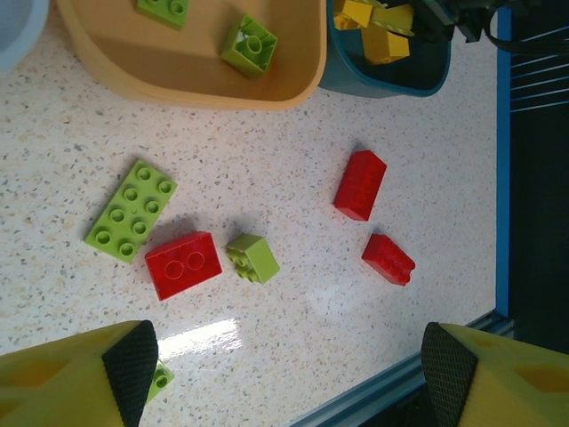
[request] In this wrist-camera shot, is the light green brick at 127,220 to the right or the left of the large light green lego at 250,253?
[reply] left
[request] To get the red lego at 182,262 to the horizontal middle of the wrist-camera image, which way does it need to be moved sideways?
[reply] right
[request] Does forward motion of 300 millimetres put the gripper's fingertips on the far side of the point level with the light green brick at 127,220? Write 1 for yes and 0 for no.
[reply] 1
